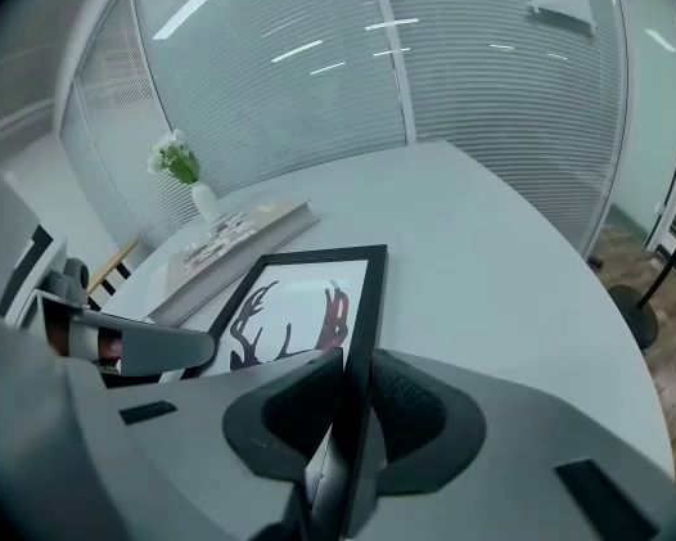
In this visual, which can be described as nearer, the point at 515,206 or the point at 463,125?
the point at 515,206

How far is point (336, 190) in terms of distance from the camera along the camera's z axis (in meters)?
0.38

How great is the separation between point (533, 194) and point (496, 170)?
9.24 inches

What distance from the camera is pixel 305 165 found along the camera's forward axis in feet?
2.35

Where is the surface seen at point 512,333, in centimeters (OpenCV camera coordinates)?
(10.8, 4.2, 9.3)

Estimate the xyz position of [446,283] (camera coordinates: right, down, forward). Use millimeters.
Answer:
(85, 11, 139)

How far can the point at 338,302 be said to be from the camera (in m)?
0.14

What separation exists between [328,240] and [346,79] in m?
0.63

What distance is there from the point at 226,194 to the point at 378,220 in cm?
90.1

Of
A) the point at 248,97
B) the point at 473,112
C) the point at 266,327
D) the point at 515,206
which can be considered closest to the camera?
the point at 266,327

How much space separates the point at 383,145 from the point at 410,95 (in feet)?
0.65

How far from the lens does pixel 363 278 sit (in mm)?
149

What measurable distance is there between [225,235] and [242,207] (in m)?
0.30

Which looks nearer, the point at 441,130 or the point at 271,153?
the point at 441,130

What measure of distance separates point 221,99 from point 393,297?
0.98 meters

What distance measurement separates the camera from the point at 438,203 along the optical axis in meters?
0.23

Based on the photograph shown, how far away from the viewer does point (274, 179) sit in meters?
0.71

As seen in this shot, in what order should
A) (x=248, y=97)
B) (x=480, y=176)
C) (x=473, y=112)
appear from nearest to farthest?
1. (x=480, y=176)
2. (x=473, y=112)
3. (x=248, y=97)

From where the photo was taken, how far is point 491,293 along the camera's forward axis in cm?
11.8

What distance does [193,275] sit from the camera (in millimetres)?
208

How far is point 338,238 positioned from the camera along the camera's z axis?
238 mm

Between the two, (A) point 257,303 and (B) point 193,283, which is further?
(B) point 193,283

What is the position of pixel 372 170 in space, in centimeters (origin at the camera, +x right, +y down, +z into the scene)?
(8.0, -24.1, 42.5)
